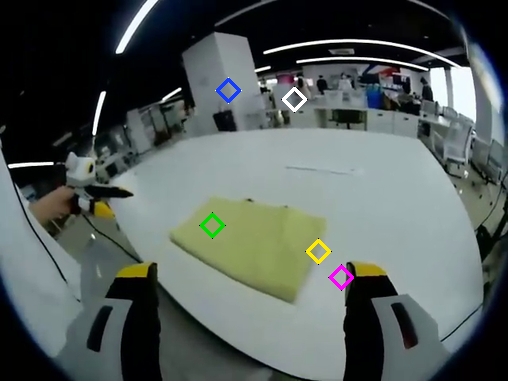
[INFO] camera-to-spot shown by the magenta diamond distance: 241 mm
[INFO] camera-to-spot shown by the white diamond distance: 2395 mm
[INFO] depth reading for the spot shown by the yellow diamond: 304 mm
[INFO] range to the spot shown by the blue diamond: 2610 mm
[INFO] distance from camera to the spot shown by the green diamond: 442 mm
